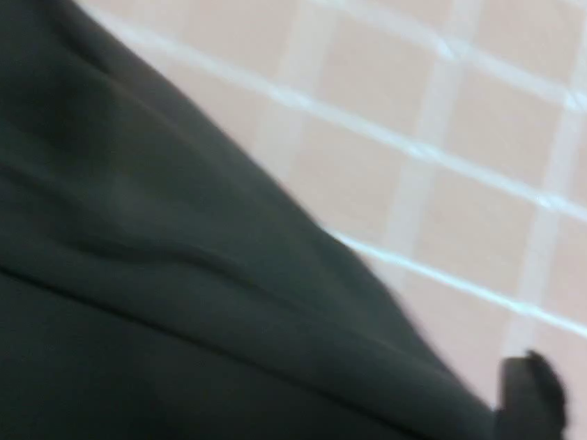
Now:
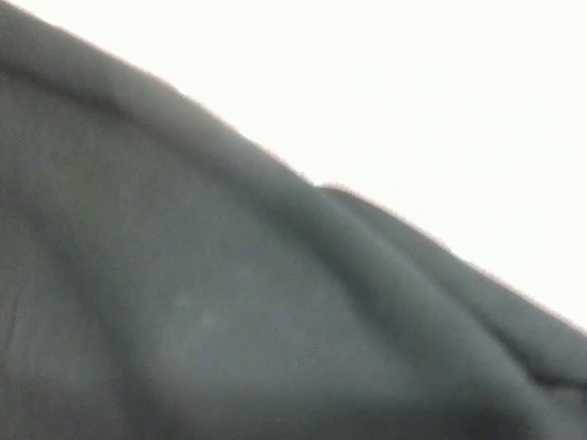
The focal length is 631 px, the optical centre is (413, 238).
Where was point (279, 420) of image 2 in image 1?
out of view
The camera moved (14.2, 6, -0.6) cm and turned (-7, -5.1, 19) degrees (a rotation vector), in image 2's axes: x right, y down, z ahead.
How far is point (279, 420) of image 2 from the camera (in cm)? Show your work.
Match in image 1: out of view, so can't triangulate
Estimated depth ≈ 19.3 cm
